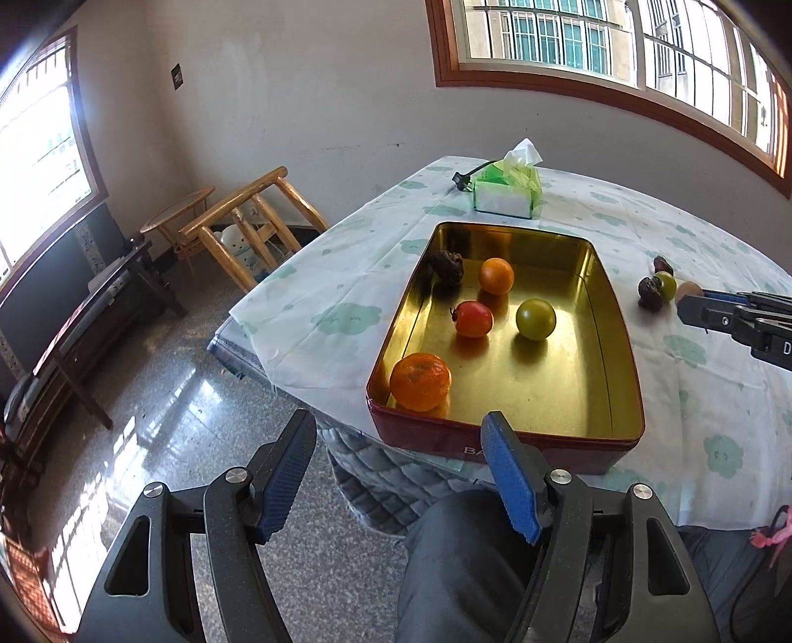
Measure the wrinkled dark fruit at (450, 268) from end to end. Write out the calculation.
Physical size ≈ 3.8 cm
Opposite edges: (439, 250), (459, 283)
Size in the image = √((459 - 439)² + (283 - 250)²) = 39 px
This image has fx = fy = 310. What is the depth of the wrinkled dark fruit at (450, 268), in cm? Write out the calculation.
Distance = focal length · physical size / size in the image = 310 · 3.8 / 39 = 30.2 cm
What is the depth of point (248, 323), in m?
0.297
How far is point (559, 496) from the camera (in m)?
0.063
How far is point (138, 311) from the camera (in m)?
1.364
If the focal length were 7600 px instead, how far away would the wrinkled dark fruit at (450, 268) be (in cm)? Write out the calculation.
Distance = focal length · physical size / size in the image = 7600 · 3.8 / 39 = 740.5 cm
